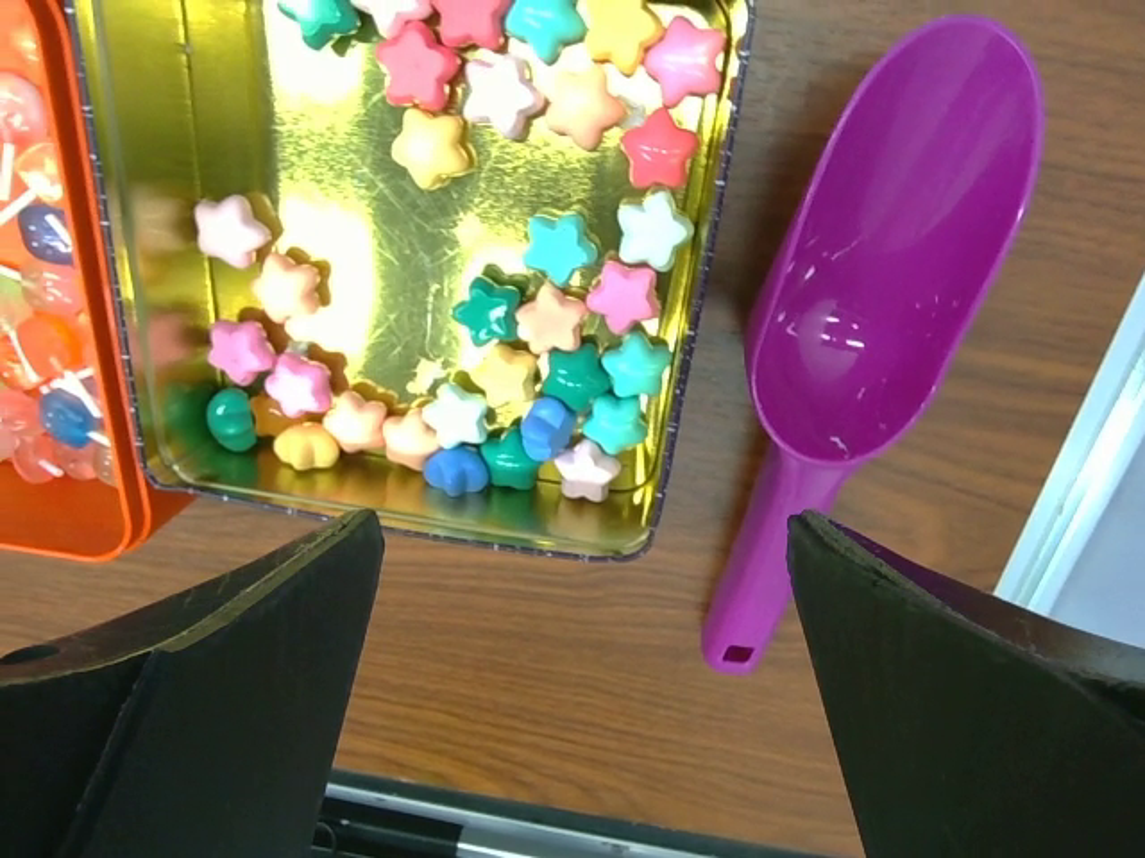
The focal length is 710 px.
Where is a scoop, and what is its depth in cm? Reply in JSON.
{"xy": [904, 227], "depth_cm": 20.1}
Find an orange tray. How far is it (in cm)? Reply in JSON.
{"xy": [74, 519], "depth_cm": 25.9}
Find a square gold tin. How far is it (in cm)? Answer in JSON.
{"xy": [217, 106], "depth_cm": 22.4}
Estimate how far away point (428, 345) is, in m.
0.25
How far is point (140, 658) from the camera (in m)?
0.07
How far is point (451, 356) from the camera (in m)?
0.25
